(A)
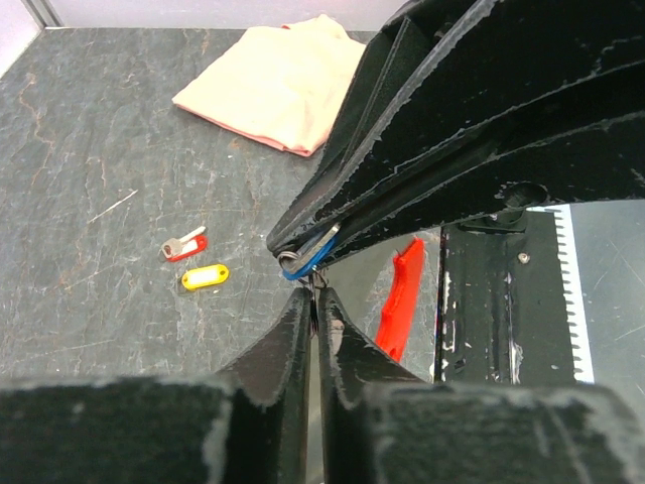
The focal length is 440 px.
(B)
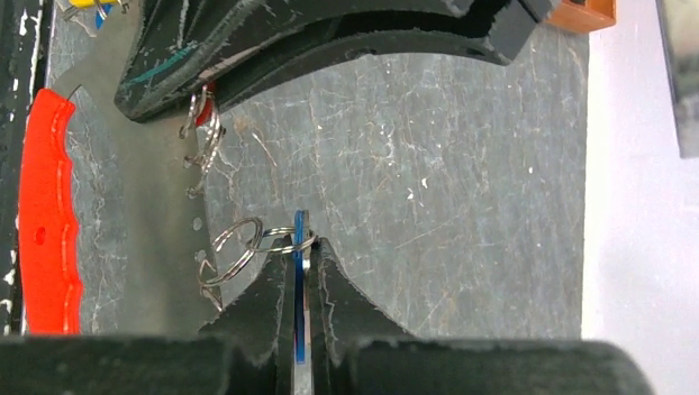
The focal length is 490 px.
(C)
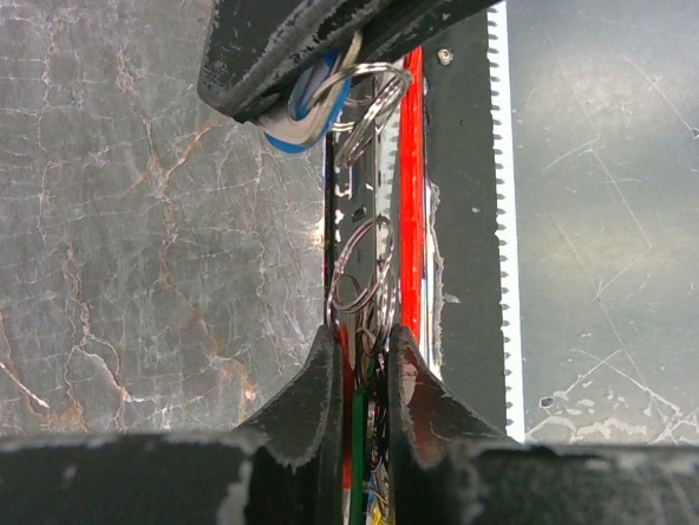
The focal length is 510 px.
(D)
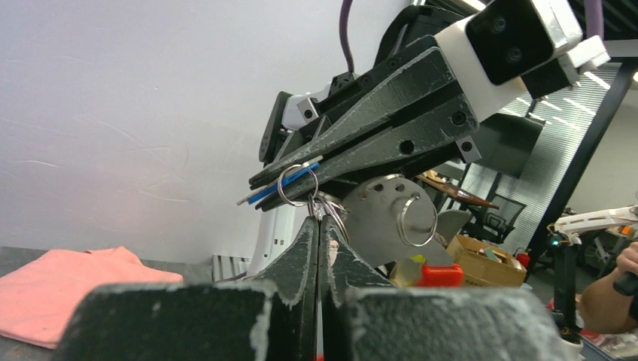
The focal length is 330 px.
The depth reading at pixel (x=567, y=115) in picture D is 3926 millimetres.
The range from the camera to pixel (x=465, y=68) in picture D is 188 millimetres.
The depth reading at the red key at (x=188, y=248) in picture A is 481 millimetres.
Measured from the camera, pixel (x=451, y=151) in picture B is 537 millimetres away.
